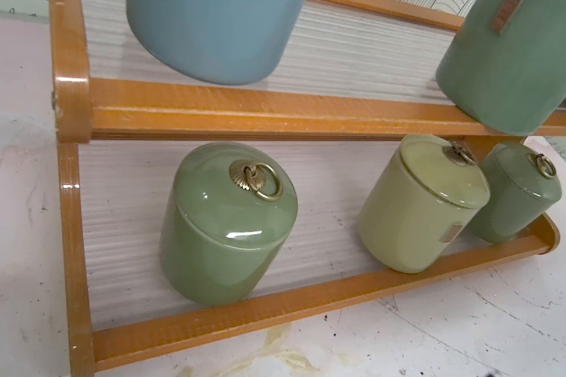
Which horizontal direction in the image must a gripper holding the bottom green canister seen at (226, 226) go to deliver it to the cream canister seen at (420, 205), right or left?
right

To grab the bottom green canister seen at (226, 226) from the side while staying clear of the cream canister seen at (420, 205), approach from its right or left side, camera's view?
left

